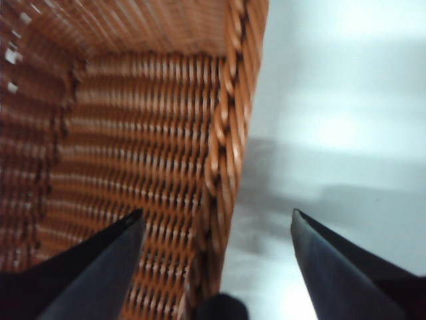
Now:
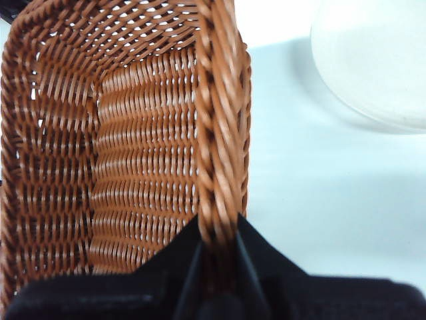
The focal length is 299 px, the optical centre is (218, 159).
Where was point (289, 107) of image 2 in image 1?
[403, 22]
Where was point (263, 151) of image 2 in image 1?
[343, 102]
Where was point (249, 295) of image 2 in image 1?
on the gripper
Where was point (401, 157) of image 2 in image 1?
out of view
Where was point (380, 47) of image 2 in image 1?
out of view
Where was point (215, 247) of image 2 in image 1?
moved
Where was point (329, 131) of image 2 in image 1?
out of view
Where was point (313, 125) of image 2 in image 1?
out of view
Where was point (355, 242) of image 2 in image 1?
out of view
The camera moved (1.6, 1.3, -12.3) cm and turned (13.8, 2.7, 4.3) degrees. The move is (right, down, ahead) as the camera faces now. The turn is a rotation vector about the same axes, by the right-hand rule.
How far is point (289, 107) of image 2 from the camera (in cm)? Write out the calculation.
Match in image 1: (403, 22)
Lens distortion: small
Corrected for the turn = (403, 22) rotated by (-13.8, -2.7, -4.3) degrees = (364, 93)
Disparity in x = 364 - 289 = 75 px
Pixels from centre = 364 - 218 = 146 px
Depth = (focal length × move right - pixels from centre × move ahead) / disparity = (299 × 1.6 - 146 × (-12.3)) / 75 = (478.4 - (-1795.8)) / 75 = 2274.2 / 75 = 30.3 cm
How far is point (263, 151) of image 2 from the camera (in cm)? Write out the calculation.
Match in image 1: (343, 102)
Lens distortion: small
Corrected for the turn = (343, 102) rotated by (-13.8, -2.7, -4.3) degrees = (323, 167)
Disparity in x = 323 - 263 = 60 px
Pixels from centre = 323 - 218 = 105 px
Depth = (focal length × move right - pixels from centre × move ahead) / disparity = (299 × 1.6 - 105 × (-12.3)) / 60 = (478.4 - (-1291.5)) / 60 = 1769.9 / 60 = 29.5 cm
